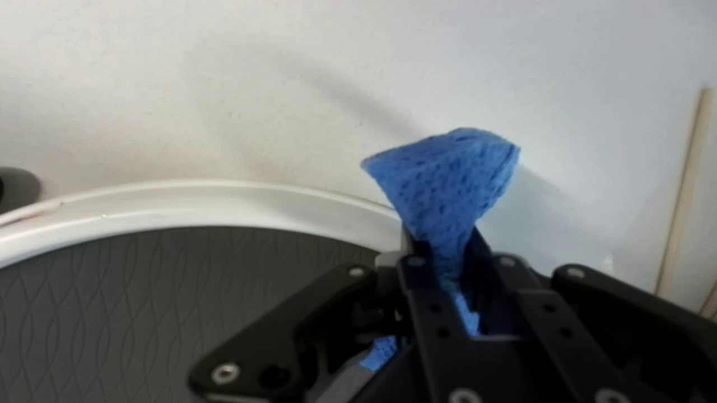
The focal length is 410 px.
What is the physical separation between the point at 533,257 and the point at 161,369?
216 millimetres

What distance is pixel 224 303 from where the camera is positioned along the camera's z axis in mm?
201

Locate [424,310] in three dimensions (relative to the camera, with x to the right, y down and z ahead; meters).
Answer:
(0.015, 0.025, 0.096)

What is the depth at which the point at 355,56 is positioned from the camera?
0.193 meters

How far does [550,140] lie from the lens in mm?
227

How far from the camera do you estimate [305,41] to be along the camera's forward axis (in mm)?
187

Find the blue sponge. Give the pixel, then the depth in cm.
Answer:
[445,184], 13.9 cm

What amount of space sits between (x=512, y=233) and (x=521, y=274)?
5.06 inches

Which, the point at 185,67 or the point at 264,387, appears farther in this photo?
the point at 185,67

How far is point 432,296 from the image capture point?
101mm

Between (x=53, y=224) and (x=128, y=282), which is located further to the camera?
(x=128, y=282)

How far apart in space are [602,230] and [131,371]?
0.275m

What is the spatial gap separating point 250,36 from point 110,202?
0.306ft

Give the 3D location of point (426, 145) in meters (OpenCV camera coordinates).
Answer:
(0.023, -0.020, 0.147)

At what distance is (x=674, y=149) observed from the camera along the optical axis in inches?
9.61

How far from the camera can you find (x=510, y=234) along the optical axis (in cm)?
24.2

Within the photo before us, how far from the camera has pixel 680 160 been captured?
24.8 cm

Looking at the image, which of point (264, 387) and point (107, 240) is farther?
point (107, 240)
